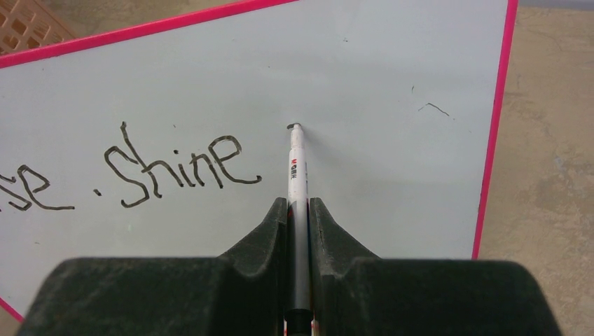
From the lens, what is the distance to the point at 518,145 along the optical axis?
0.382 meters

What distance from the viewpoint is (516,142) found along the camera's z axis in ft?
1.259

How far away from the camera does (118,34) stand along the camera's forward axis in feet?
0.533

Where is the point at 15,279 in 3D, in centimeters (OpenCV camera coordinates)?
(-23.0, 8.5, 24.1)

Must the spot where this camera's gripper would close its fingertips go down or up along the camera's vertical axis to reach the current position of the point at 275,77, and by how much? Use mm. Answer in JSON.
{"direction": "up", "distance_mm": 72}

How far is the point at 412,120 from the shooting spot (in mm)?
203

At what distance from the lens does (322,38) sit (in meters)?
0.173

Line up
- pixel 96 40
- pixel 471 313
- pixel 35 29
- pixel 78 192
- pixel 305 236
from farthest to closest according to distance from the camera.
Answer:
1. pixel 35 29
2. pixel 78 192
3. pixel 96 40
4. pixel 305 236
5. pixel 471 313

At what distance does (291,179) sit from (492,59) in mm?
147

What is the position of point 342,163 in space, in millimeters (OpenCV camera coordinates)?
(28, -7, 215)

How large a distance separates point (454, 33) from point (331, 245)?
0.159 m

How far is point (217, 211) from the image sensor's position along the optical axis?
22.6 centimetres

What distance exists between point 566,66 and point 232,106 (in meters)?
0.476

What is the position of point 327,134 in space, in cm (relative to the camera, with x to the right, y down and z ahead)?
(1.6, -2.6, 20.3)

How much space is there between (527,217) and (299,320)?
37.8 centimetres

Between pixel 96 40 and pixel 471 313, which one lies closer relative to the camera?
pixel 471 313

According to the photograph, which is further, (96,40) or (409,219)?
(409,219)

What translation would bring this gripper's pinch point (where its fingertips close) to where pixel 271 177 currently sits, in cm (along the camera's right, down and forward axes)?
(-2.1, -1.2, 6.6)

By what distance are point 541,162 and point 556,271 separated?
0.130m

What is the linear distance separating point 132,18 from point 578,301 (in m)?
0.741

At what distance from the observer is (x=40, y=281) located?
244mm

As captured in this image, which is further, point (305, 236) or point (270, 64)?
point (270, 64)

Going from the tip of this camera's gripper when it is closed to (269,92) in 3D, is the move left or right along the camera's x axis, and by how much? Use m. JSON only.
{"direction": "left", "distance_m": 0.019}

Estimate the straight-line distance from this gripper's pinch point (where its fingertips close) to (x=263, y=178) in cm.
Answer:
7.1

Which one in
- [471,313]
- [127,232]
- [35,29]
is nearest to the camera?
[471,313]

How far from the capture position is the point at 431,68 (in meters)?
0.187

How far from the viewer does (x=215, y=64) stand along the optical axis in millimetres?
175
